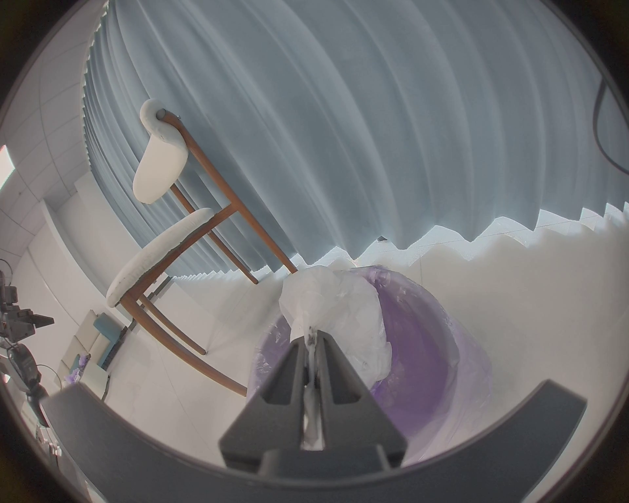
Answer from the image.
Between point 314,213 and point 359,158, the one closer to the camera is point 359,158.
The distance from the camera to point 387,106 is twenty-eight centimetres.
The z-distance from the camera to point 208,131 is forty centimetres.
